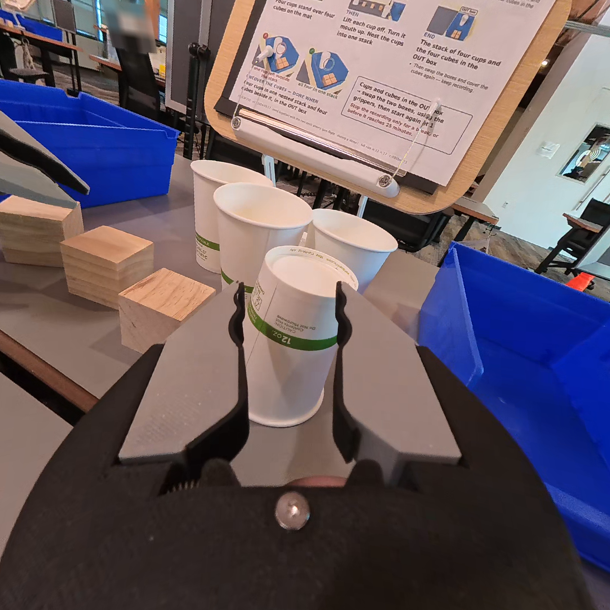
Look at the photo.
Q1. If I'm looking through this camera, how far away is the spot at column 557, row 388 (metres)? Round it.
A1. Estimated at 0.37m.

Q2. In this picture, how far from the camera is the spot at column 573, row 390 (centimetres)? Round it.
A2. The spot at column 573, row 390 sits about 36cm away.

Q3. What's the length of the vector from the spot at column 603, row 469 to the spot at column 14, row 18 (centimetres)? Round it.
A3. I'd say 520cm.

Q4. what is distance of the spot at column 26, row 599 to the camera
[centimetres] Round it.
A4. The camera is 4cm from the spot at column 26, row 599.

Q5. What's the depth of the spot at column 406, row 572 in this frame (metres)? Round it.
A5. Looks like 0.04m.

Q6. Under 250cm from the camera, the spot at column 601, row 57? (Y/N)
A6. N

